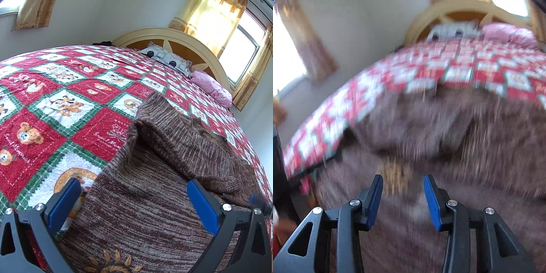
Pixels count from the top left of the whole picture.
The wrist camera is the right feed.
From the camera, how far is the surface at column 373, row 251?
3.7 in.

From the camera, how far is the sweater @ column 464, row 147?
6.2 in.

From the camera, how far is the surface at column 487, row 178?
4.5 in.

